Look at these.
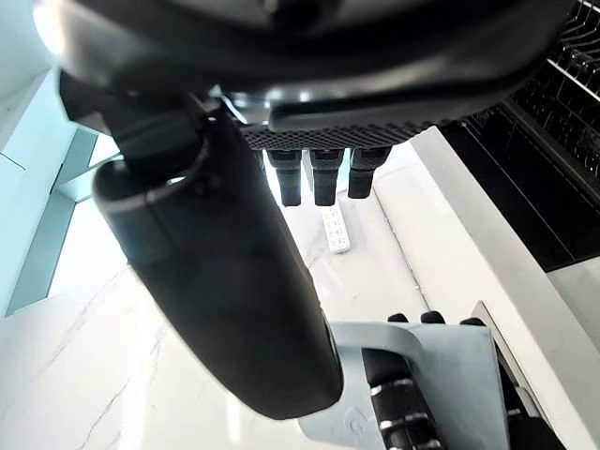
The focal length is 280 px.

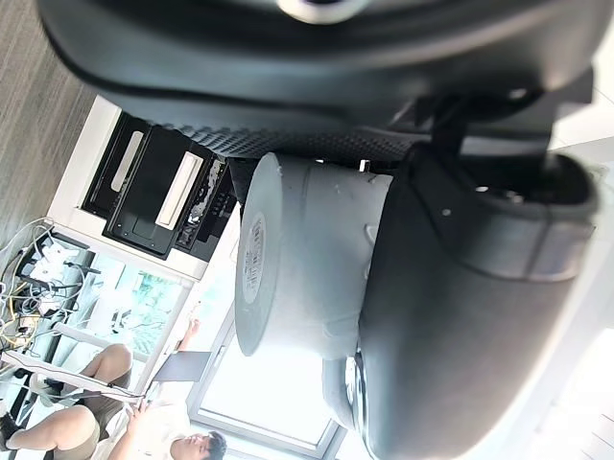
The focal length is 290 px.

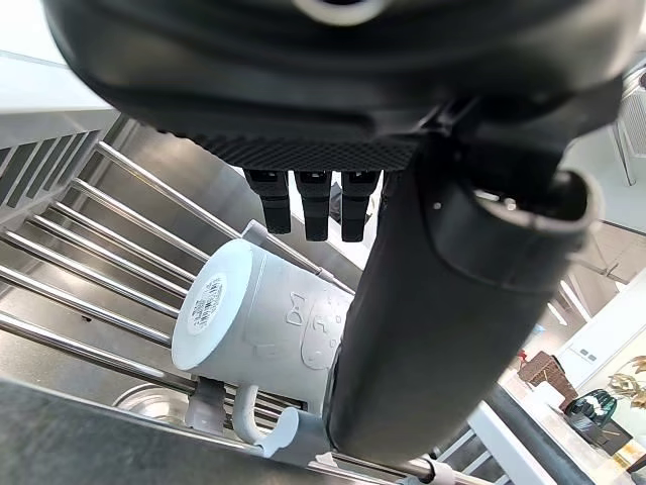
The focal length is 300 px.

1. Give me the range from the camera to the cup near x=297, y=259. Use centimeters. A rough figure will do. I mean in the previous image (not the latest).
7
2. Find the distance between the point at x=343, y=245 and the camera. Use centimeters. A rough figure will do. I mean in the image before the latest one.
7
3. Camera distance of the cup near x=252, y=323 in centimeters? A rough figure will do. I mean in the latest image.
15
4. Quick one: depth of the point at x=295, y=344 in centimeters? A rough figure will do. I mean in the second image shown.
7
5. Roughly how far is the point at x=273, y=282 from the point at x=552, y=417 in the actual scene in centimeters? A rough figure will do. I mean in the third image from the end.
38
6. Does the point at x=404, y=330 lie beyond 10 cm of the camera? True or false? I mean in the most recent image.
false
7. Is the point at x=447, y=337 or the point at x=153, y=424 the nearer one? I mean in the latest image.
point at x=447, y=337
